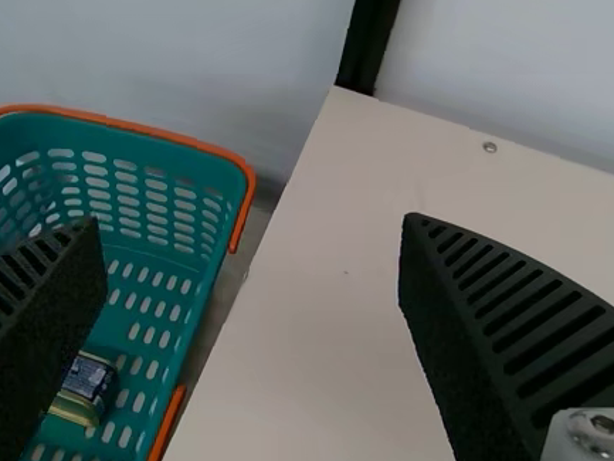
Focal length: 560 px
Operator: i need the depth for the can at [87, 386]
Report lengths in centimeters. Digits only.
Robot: 51.6
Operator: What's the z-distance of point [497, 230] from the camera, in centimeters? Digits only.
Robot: 48.7
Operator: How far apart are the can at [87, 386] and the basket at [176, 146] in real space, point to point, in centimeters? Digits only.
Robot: 24.7
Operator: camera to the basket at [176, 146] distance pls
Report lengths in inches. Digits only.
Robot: 21.7
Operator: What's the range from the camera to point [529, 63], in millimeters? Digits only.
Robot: 548
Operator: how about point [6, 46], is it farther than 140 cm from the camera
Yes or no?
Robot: No
